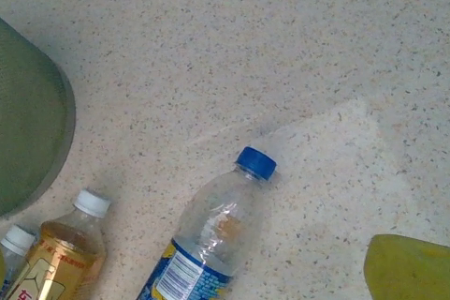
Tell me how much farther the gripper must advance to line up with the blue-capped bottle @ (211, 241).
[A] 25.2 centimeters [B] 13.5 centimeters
B
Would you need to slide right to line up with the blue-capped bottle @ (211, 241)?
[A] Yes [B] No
A
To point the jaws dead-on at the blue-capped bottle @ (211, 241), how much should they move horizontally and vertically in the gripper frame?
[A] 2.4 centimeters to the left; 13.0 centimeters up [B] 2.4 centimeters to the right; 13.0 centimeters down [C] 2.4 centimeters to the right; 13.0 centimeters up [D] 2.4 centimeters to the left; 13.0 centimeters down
B
